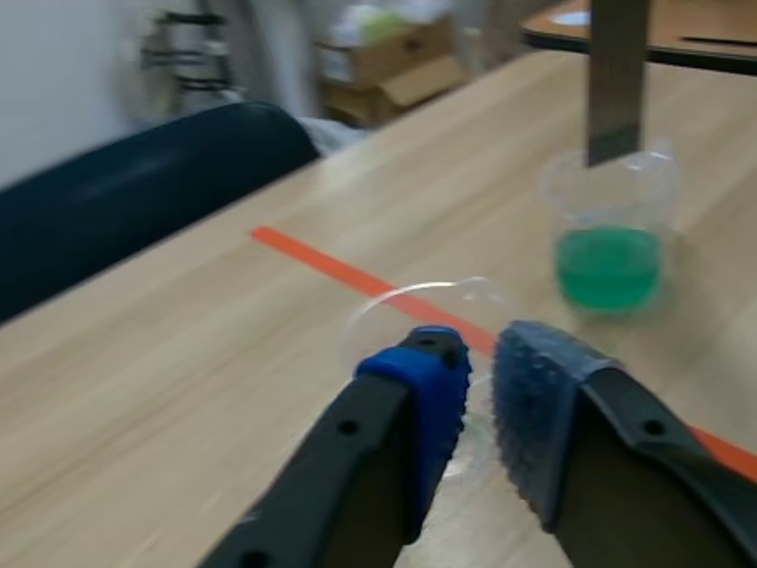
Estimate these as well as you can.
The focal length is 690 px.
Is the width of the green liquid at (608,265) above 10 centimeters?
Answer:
nope
